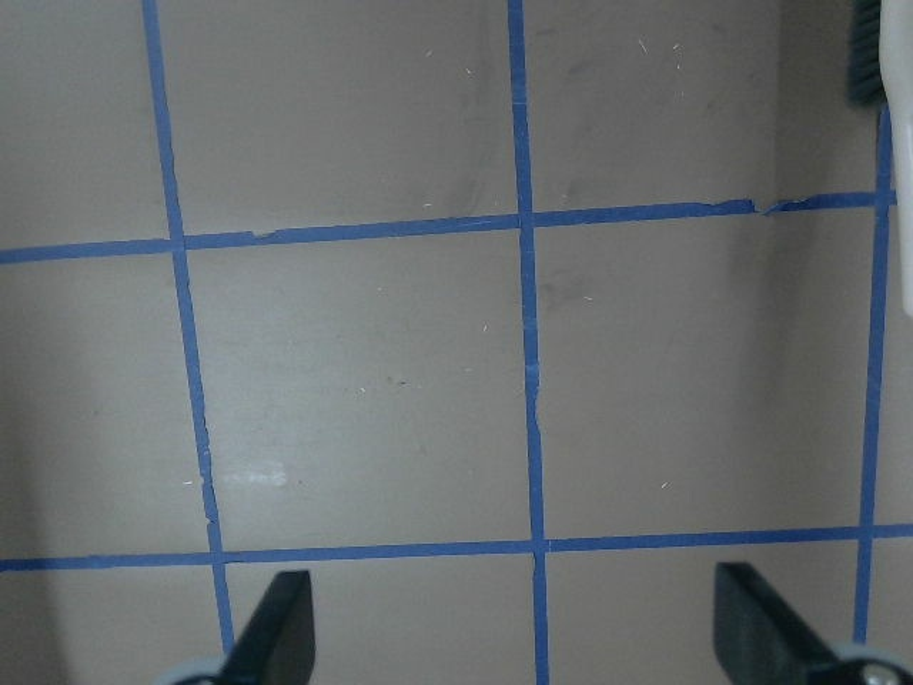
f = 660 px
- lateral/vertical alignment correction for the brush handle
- Right 23.5 centimeters, then up 20.1 centimeters
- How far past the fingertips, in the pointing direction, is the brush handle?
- 24.4 centimeters
